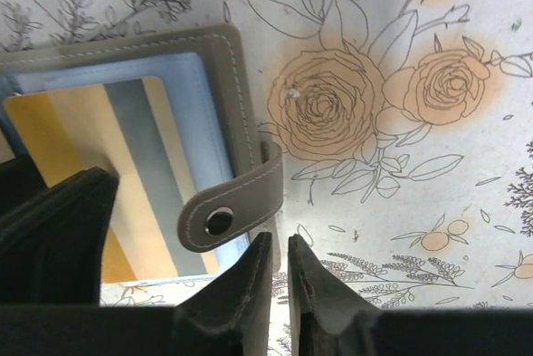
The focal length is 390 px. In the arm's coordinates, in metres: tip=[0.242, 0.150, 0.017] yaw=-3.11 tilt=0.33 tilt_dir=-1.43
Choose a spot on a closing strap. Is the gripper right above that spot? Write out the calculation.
Closing strap: at (233, 205)
Spot straight below the gripper: (281, 219)
Error right in the image ≈ -0.013 m
Error up in the image ≈ 0.025 m
Image right, in the arm's axes = (cos(yaw), sin(yaw)) = (cos(-3.11), sin(-3.11)) = (-1.000, -0.032)
Image up, in the arm's axes = (-sin(yaw), cos(yaw)) = (0.032, -1.000)
Move = error right * image right + error up * image up = -0.013 * (-1.000, -0.032) + 0.025 * (0.032, -1.000) = (0.014, -0.025) m
Goal = tip + move = (0.242, 0.150) + (0.014, -0.025) = (0.256, 0.125) m
Distance to move = sqrt(0.014^2 + (-0.025)^2) = 0.029 m
Lined up (within 0.02 m)? 0.029 >= 0.02, so no
